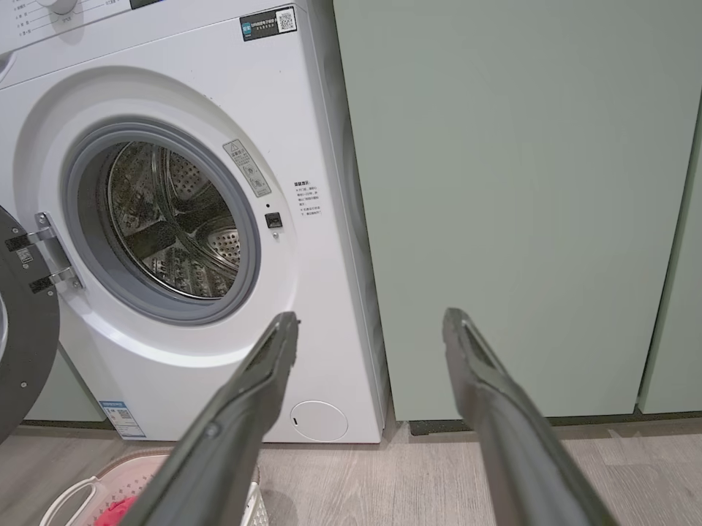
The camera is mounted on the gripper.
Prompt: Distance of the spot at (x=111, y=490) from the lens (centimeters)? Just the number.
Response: 56.9

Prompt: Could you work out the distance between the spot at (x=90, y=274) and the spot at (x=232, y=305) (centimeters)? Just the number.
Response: 26.0

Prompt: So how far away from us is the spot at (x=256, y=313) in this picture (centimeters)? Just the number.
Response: 60.7

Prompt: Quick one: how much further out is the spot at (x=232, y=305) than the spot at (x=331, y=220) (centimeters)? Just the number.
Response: 11.6

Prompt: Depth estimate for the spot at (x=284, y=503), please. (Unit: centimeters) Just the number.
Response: 62.6

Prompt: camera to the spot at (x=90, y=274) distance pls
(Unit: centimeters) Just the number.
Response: 62.9

